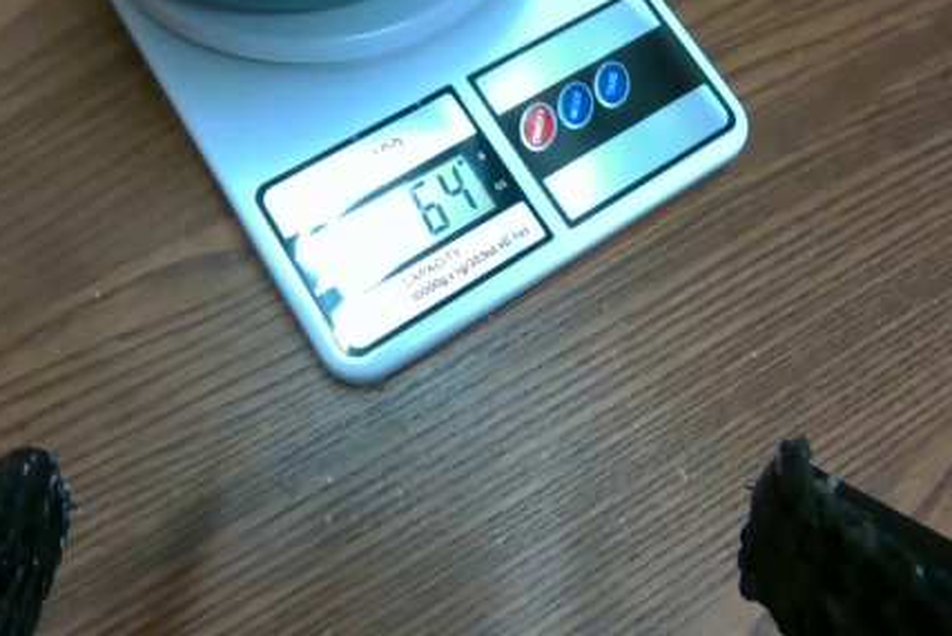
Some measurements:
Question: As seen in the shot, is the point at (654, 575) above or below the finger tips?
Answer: below

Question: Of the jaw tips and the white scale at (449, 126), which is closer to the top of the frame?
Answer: the white scale at (449, 126)

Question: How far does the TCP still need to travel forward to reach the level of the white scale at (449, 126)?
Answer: 13.6 cm

